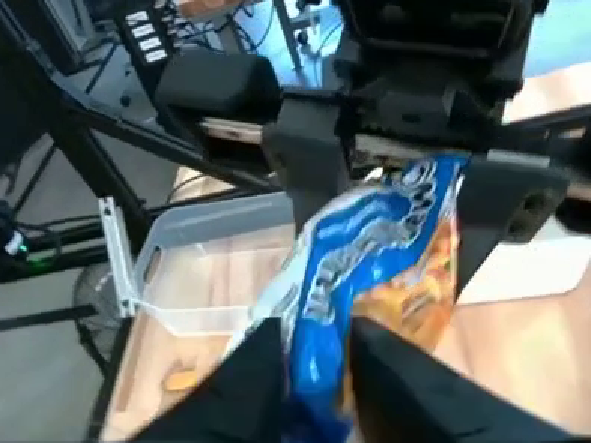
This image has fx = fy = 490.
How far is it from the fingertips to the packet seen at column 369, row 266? 2.1 centimeters
